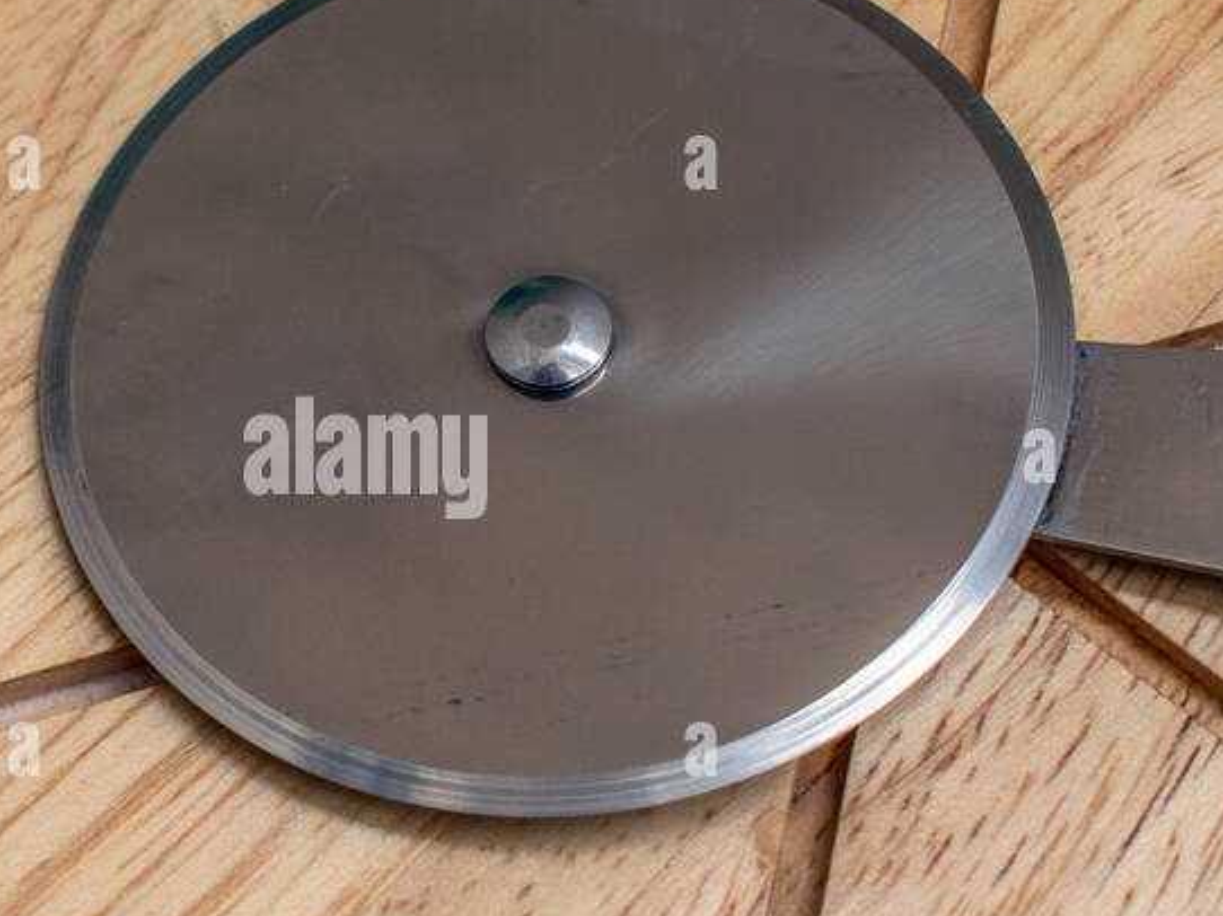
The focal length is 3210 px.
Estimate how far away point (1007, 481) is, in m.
0.305
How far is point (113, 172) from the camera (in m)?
0.333
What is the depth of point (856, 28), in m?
0.327
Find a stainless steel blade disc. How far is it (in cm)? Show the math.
Position in the image: (560, 368)
Edge pixels: (50, 447), (1061, 289)
Span in the image = sqrt((1061 - 50)**2 + (447 - 289)**2) = 1023 px
Real span ~ 10.0 cm
Distance from the camera = focal length * real span / span in the image = 3210 * 10.0 / 1023 = 31.4 cm
